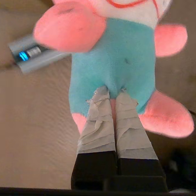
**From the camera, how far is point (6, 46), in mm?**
635 millimetres

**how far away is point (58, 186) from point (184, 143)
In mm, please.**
595 millimetres

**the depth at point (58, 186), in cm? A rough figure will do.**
81 centimetres

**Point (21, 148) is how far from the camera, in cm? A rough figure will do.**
75 centimetres

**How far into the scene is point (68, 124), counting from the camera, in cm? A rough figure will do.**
72 centimetres

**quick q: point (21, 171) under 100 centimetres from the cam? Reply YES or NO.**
YES

